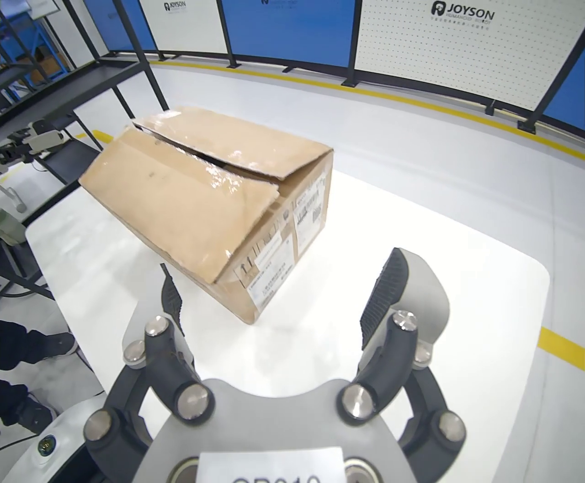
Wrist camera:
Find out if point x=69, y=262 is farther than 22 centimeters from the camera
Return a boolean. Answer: True
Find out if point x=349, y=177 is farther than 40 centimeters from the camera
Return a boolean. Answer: True
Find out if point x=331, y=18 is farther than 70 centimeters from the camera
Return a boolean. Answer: True
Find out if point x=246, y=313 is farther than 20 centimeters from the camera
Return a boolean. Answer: True
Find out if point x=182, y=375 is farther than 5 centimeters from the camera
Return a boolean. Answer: True
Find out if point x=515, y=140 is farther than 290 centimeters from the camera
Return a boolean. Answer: False
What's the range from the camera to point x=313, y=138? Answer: 161.3 centimeters.
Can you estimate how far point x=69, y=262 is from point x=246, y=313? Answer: 40.7 centimeters.
